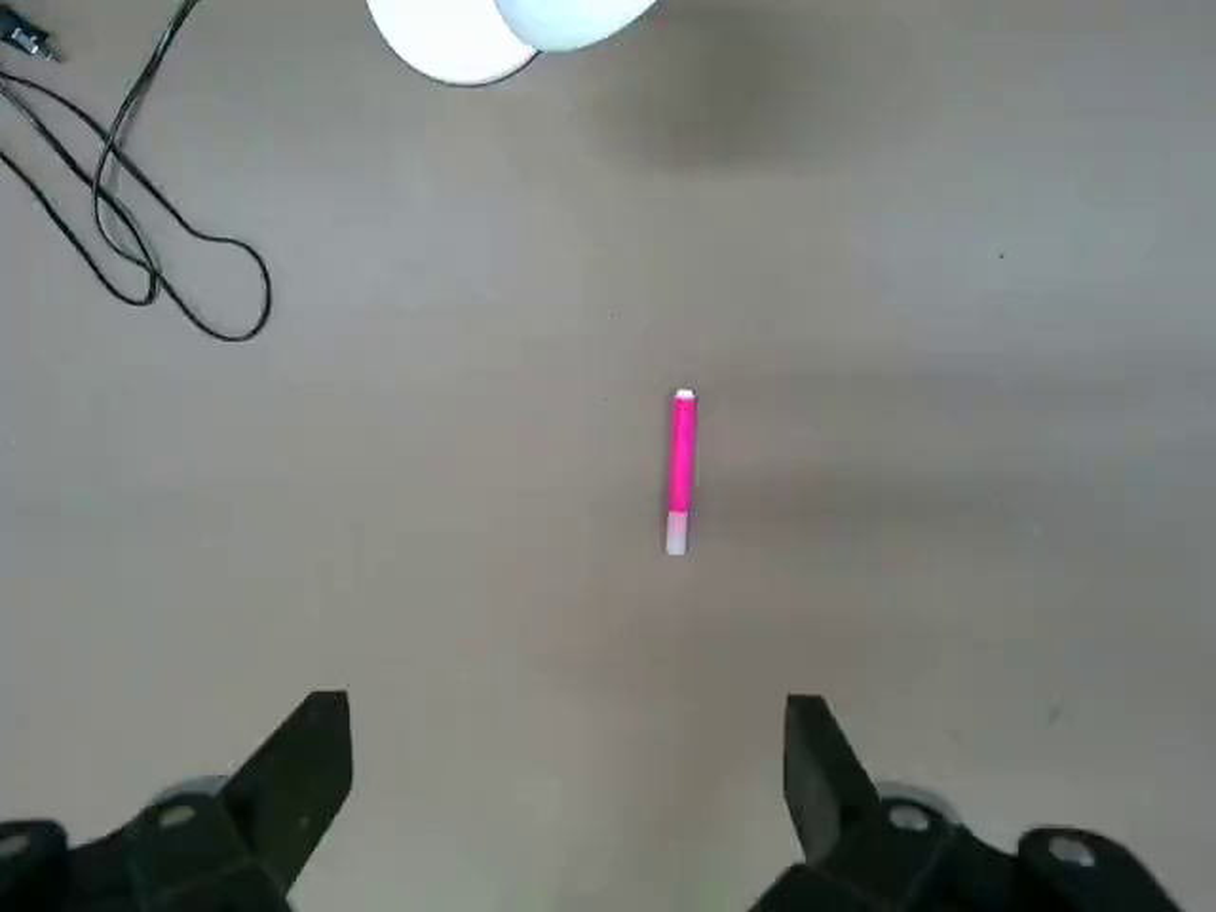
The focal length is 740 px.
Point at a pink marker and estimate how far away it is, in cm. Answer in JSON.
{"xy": [683, 474], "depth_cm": 58.3}
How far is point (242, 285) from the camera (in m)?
0.56
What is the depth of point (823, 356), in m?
0.57
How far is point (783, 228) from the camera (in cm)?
55.4
